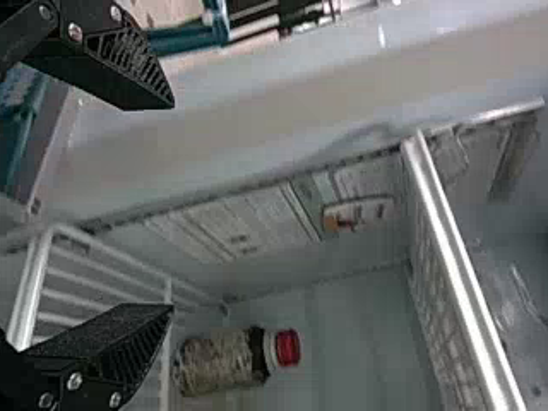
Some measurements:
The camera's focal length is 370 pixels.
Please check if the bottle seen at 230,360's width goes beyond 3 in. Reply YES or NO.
NO.
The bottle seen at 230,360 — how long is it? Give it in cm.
I'd put the bottle seen at 230,360 at 13.2 cm.
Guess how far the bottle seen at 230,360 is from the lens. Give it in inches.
Roughly 14.5 in.
